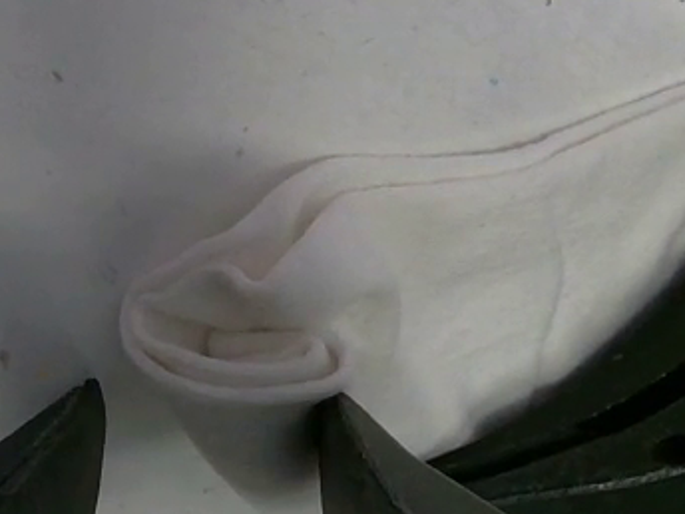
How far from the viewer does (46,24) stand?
0.11 meters

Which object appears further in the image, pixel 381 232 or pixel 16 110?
pixel 381 232

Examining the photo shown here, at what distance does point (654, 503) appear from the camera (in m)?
0.18

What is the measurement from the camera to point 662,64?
18.0 centimetres

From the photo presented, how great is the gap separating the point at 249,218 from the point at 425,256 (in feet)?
0.14

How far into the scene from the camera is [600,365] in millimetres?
221

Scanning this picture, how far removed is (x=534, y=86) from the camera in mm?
165

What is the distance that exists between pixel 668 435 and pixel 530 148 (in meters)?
0.07

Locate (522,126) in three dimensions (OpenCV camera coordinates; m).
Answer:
(0.036, -0.026, 0.168)

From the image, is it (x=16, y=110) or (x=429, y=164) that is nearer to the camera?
(x=16, y=110)

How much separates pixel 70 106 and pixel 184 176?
23 millimetres

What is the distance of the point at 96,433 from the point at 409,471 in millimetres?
63

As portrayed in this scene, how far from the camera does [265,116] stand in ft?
0.45

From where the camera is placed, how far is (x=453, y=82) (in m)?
0.15

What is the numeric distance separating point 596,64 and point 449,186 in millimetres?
39

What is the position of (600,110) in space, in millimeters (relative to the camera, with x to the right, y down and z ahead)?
(54, -31, 178)

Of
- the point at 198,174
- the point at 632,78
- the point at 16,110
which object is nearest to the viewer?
the point at 16,110

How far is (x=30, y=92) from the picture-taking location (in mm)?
115

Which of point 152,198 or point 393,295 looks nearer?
point 152,198

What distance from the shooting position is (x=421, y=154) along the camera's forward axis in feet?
0.52

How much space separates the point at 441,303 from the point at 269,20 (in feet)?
0.25

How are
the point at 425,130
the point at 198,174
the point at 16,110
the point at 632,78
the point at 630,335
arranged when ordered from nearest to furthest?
the point at 16,110
the point at 198,174
the point at 425,130
the point at 632,78
the point at 630,335

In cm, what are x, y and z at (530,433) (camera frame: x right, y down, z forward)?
(4.5, 4.3, 19.3)
